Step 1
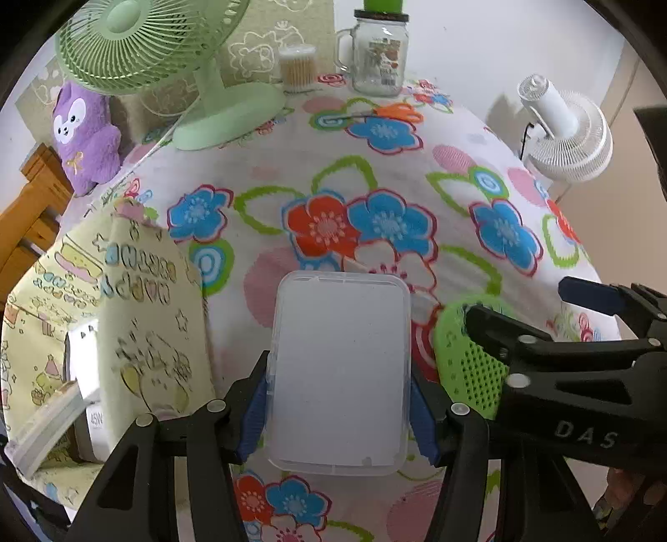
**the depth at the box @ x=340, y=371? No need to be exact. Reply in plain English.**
I'd estimate 95 millimetres.

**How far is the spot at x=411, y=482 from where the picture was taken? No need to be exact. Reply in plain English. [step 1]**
123 millimetres or so.

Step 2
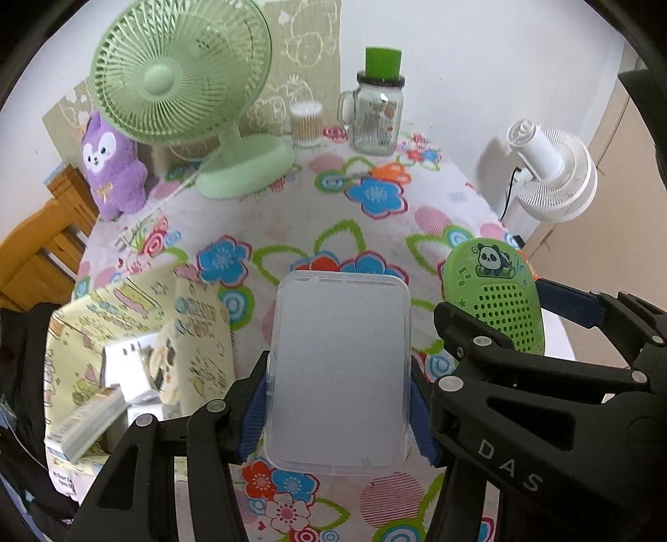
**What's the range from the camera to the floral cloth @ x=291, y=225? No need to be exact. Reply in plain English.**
308 millimetres or so.

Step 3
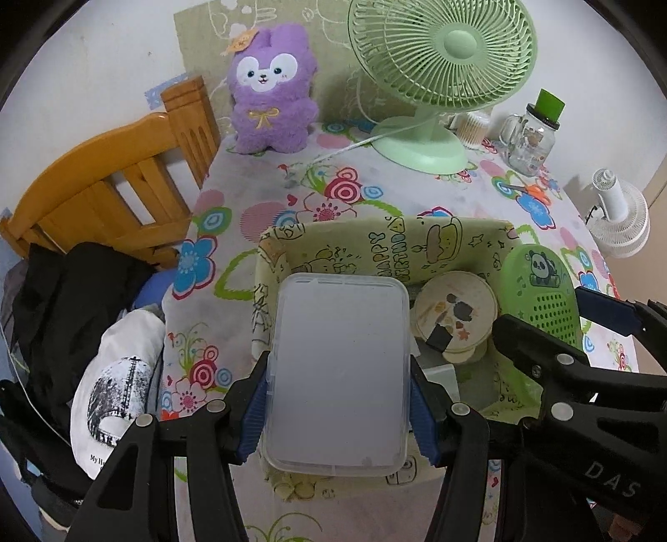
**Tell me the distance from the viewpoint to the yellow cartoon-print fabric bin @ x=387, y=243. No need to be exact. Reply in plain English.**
176 millimetres from the camera.

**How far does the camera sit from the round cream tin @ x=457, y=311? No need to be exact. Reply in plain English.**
I'd estimate 195 millimetres.

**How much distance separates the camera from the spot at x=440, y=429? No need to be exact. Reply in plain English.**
Roughly 68 millimetres from the viewpoint.

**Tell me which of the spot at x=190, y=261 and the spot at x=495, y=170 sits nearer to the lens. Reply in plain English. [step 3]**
That's the spot at x=190, y=261.

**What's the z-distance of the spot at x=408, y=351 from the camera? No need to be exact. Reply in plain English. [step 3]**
It's 99 millimetres away.

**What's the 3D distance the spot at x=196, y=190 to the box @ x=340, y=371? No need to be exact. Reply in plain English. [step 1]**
Best guess: 235 millimetres.

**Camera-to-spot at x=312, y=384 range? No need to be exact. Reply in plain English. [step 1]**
93 millimetres.

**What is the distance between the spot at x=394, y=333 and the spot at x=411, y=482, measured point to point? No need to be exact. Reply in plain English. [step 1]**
Looks like 109 millimetres.

